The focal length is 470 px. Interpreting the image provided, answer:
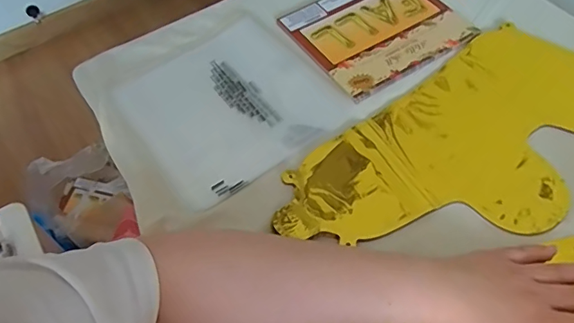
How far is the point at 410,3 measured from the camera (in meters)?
0.617

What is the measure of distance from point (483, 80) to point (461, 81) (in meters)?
0.023

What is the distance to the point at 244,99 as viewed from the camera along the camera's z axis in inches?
21.09

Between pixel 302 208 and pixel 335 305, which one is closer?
pixel 335 305

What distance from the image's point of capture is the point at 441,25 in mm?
594

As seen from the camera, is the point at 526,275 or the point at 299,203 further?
the point at 299,203

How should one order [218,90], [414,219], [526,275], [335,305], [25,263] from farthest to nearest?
[218,90]
[414,219]
[526,275]
[335,305]
[25,263]

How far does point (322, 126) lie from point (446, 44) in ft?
0.633

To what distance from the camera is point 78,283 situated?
0.312m

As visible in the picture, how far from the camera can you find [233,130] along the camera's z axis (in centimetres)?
51.3

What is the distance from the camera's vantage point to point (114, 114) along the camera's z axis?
523 mm

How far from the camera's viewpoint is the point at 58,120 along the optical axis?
1533 millimetres

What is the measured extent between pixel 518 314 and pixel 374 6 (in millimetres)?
402

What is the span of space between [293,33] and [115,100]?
231 millimetres

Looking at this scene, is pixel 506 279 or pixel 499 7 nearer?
pixel 506 279

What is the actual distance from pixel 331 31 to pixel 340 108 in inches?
4.72

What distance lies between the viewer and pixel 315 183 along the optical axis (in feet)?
1.549

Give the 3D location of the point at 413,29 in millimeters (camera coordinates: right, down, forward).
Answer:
(154, -163, 591)

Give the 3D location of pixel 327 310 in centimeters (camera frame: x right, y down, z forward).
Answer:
(2.9, 11.1, 36.2)

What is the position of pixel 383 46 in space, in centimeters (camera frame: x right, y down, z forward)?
(11.5, -13.8, 57.5)

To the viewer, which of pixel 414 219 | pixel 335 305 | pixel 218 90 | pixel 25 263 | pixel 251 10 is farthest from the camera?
pixel 251 10

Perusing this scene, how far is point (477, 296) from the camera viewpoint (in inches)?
14.90

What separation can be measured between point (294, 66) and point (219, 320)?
31.3cm
